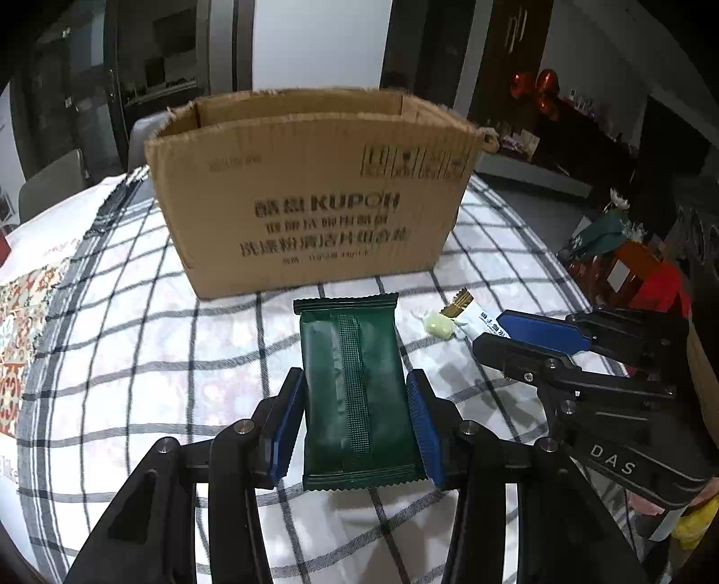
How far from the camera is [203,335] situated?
202 mm

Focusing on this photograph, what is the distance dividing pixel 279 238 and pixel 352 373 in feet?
0.393

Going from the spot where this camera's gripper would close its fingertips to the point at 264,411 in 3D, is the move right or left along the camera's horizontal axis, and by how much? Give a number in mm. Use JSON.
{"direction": "left", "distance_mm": 32}

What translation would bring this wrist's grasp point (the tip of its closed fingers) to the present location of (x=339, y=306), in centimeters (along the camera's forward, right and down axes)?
(0.2, -0.8, -3.4)

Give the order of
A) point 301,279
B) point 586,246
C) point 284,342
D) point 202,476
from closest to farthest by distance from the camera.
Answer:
point 202,476
point 284,342
point 301,279
point 586,246

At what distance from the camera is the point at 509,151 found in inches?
70.64

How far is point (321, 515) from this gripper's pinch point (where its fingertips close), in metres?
0.097

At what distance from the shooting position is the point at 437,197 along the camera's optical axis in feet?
0.643

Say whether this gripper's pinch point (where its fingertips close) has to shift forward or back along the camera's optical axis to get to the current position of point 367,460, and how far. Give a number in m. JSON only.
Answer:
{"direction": "back", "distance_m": 0.030}

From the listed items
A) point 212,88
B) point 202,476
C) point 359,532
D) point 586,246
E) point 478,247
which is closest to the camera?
point 202,476

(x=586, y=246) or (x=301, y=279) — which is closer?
(x=301, y=279)

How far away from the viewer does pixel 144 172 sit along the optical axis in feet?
1.315

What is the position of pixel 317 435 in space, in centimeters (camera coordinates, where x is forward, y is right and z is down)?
(10.5, -1.6, 5.4)

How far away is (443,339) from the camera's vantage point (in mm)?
224

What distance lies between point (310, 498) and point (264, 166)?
0.204 m

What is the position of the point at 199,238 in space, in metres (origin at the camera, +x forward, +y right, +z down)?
(0.168, -0.110, -0.047)

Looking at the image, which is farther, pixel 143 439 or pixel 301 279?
pixel 301 279

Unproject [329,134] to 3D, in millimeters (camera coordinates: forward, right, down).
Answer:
(137, -15, -99)

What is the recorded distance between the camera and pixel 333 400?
0.368ft

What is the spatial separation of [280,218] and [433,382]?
0.536 feet

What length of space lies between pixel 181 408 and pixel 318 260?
6.25 inches

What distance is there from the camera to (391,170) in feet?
0.551

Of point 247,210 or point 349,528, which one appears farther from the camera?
point 247,210

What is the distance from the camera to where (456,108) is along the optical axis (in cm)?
195.1

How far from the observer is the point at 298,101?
0.220m

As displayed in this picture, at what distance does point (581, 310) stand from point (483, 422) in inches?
8.92

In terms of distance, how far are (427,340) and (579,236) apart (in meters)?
0.494
